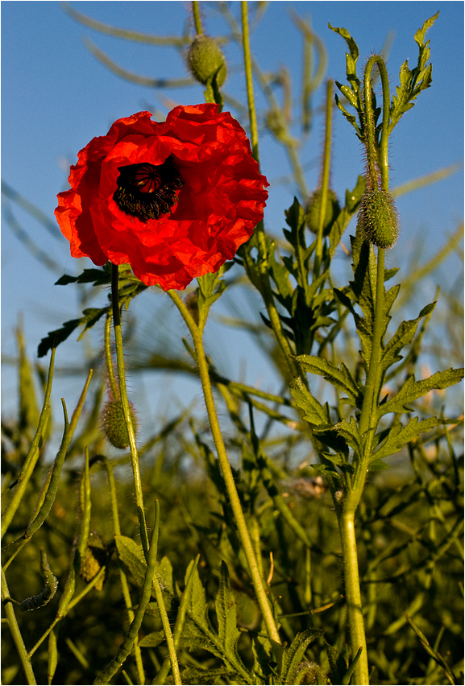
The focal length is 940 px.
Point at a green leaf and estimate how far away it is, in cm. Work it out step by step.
Location: (412, 76)
Edges: (389, 131), (438, 12)
Size in pixels = √((438 - 389)² + (131 - 12)²) = 129 px
Actual size ≈ 4.3 cm
Distance from the camera = focal length × actual size / size in pixels = 940 × 4.3 / 129 = 31.3 cm
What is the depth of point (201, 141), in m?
0.31
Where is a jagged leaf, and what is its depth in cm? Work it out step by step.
Location: (69, 328)
Edges: (37, 350), (109, 306)
Size in pixels = √((109 - 37)² + (350 - 306)²) = 84 px
Actual size ≈ 3.2 cm
Distance from the camera = focal length × actual size / size in pixels = 940 × 3.2 / 84 = 35.8 cm
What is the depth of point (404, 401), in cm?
32.7
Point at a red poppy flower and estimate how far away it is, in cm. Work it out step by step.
Location: (164, 196)
Edges: (60, 226), (258, 167)
Size in pixels = √((258 - 60)² + (226 - 167)²) = 207 px
Actual size ≈ 6.9 cm
Distance from the camera = focal length × actual size / size in pixels = 940 × 6.9 / 207 = 31.3 cm
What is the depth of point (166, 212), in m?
0.33
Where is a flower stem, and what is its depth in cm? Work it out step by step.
Location: (227, 474)
Edges: (174, 291), (276, 646)
Size in pixels = √((276 - 174)² + (646 - 291)²) = 369 px
Actual size ≈ 12.6 cm
Distance from the camera = focal length × actual size / size in pixels = 940 × 12.6 / 369 = 32.1 cm
